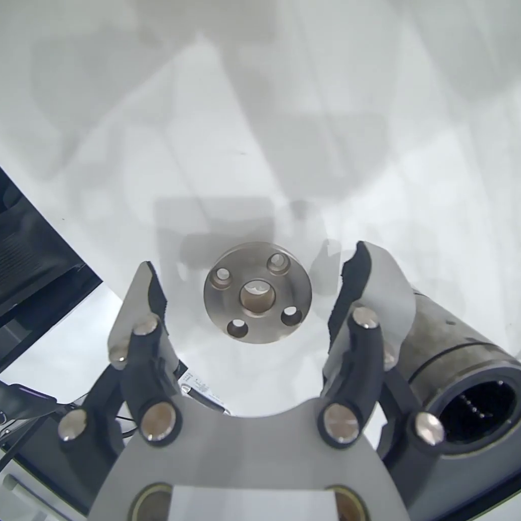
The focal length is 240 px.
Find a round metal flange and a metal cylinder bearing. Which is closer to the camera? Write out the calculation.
Round metal flange: pixel (257, 293), depth ≈ 12.1 cm
Metal cylinder bearing: pixel (468, 375), depth ≈ 8.0 cm
Comparison: 8.0 < 12.1
Closer: metal cylinder bearing
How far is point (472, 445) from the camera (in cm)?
9.0
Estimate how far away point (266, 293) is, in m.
0.120
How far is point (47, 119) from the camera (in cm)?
12.1
